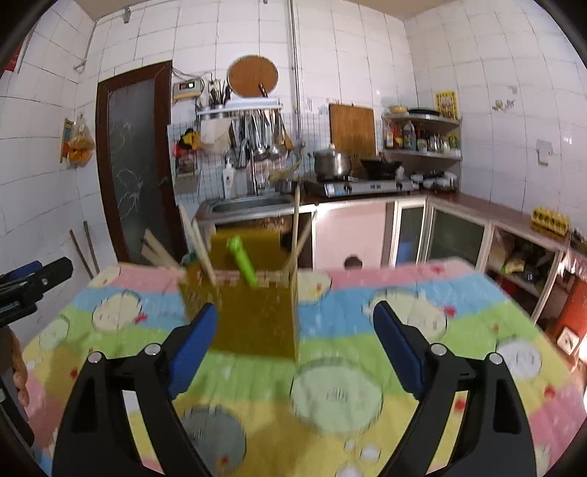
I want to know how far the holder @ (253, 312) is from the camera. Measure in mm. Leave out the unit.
261
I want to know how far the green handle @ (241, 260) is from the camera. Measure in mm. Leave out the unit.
302
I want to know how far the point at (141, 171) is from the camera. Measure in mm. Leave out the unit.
1305
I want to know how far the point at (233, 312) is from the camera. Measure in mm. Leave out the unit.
265
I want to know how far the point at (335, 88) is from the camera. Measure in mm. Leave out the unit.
1509
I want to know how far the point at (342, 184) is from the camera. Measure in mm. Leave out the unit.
1262
